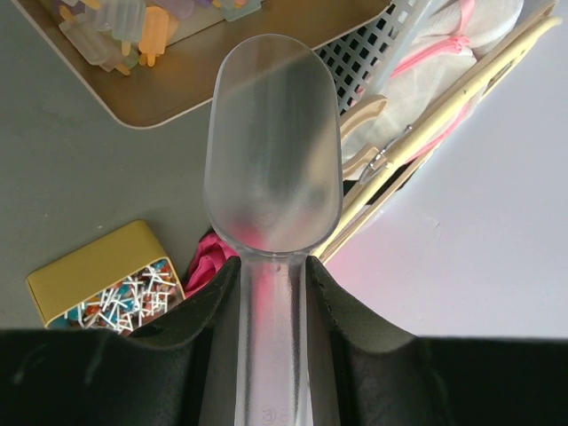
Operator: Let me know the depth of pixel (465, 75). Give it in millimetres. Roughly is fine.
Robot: 298
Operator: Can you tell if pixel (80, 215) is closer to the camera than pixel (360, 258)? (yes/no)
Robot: Yes.
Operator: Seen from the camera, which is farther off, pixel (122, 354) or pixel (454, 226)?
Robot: pixel (454, 226)
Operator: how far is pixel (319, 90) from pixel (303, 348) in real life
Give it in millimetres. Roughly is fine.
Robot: 99
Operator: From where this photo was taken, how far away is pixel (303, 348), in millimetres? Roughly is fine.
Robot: 124
